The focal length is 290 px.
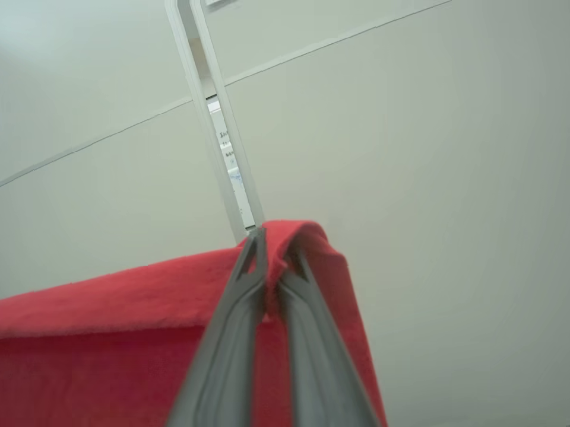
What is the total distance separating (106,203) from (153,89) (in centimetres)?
40.1

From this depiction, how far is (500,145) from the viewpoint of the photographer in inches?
30.32

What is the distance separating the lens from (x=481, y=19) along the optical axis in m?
0.776

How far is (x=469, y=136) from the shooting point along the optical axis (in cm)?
77.9

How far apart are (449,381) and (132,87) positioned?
1.261 metres

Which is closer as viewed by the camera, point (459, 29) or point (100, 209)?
point (459, 29)

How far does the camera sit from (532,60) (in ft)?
2.496

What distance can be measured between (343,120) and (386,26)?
0.278 m

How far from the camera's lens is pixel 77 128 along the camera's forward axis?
93.9 centimetres

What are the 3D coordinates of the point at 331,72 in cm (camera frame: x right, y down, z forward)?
(12.7, -39.5, 82.0)

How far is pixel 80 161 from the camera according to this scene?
0.930 m

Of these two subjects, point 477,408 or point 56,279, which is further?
point 56,279

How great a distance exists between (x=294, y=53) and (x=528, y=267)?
837 mm

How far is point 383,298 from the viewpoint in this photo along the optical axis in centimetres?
80.1

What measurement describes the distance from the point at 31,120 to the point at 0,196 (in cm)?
31.0

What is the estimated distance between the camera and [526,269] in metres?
0.765

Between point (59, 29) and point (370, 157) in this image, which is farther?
point (59, 29)

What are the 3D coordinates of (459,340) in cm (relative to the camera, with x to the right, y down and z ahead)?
(44.8, 32.9, 77.9)

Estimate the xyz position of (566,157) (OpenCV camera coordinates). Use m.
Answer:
(0.702, -0.140, 0.753)

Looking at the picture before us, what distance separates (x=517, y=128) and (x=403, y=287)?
0.496 meters

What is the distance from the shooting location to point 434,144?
0.789m
